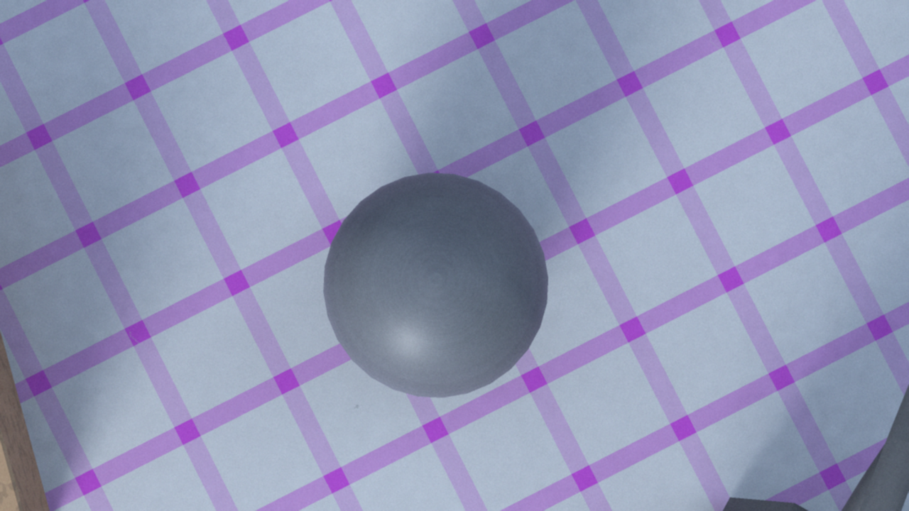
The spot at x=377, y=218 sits 76 cm from the camera.
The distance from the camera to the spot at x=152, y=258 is 80 cm.
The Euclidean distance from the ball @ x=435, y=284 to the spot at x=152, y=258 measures 9 cm.
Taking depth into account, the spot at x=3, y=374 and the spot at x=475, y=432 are 12 cm apart.
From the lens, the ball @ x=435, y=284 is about 75 cm away.
